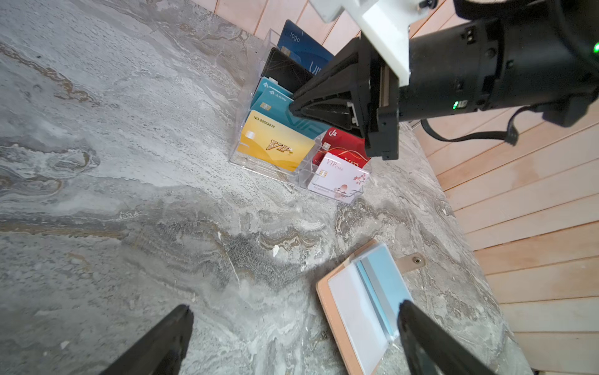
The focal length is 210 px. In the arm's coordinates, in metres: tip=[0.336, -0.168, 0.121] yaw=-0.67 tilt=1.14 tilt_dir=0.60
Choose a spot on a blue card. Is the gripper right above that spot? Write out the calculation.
Blue card: at (298, 46)
Going straight down, the gripper lands at: (218, 328)
Offset right in the image: about 0.010 m
Offset up in the image: about 0.249 m
Image right, in the arm's axes = (cos(yaw), sin(yaw)) = (cos(-0.67), sin(-0.67)) = (0.784, -0.621)
Image up, in the arm's axes = (-sin(yaw), cos(yaw)) = (0.621, 0.784)
Move = offset right * image right + offset up * image up = 0.010 * (0.784, -0.621) + 0.249 * (0.621, 0.784) = (0.162, 0.189) m
New position = tip + move = (0.336, -0.168) + (0.162, 0.189) = (0.498, 0.021) m
Distance to move = sqrt(0.162^2 + 0.189^2) = 0.249 m
Lined up (within 0.02 m)? 0.249 >= 0.02, so no
